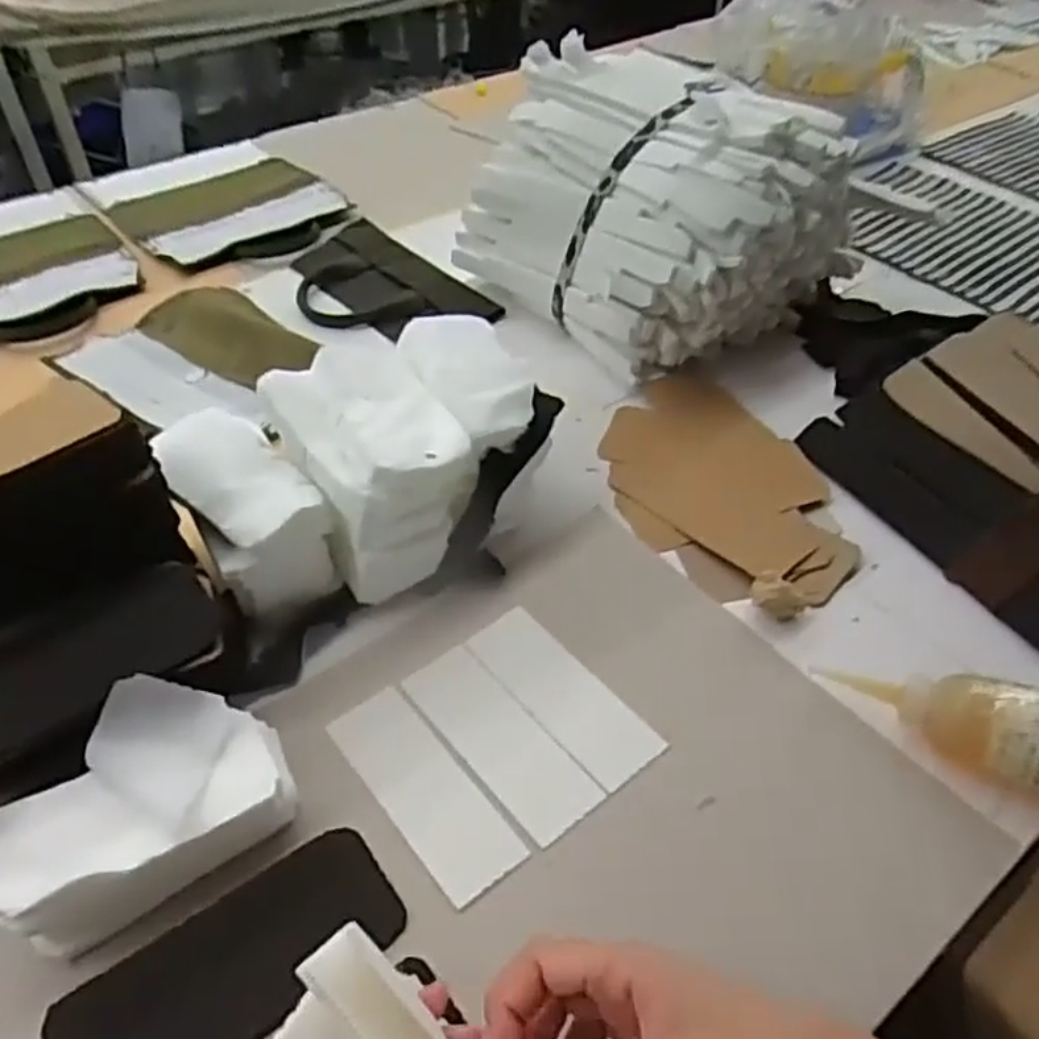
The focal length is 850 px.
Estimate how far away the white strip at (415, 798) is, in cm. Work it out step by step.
Opposite edges: (361, 704), (495, 884)
True size ≈ 13.8 cm
Apparent size = √((495 - 361)² + (884 - 704)²) = 224 px
Depth = focal length · true size / apparent size = 850 · 13.8 / 224 = 52.4 cm
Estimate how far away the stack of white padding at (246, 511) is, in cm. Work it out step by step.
Opposite edges: (197, 411), (312, 601)
True size ≈ 16.0 cm
Apparent size = √((312 - 197)² + (601 - 411)²) = 222 px
Depth = focal length · true size / apparent size = 850 · 16.0 / 222 = 61.3 cm
